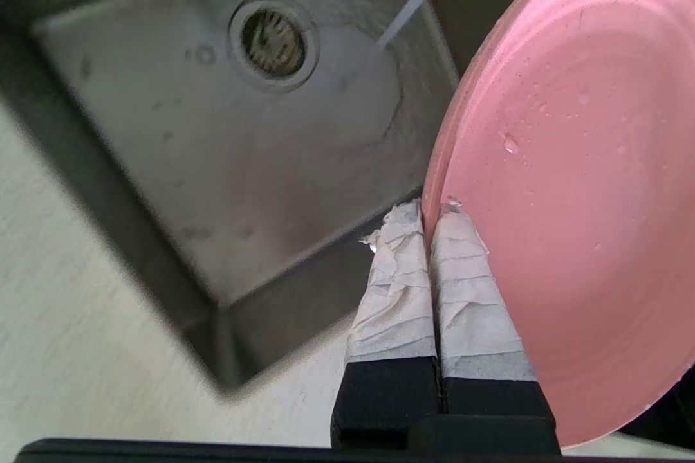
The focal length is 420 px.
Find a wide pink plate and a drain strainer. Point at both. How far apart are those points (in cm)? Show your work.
Wide pink plate: pixel (610, 156), depth ≈ 18.2 cm
Drain strainer: pixel (273, 37), depth ≈ 55.3 cm
Gap across the image ≈ 33.5 cm
Depth gap = 55.3 − 18.2 = 37.1 cm
Straight-line distance = √(gap across the image² + depth gap²) = √(33.5² + 37.1²) = 50.0 cm
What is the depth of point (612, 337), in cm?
19.9
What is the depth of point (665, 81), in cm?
17.6
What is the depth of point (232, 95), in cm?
54.0
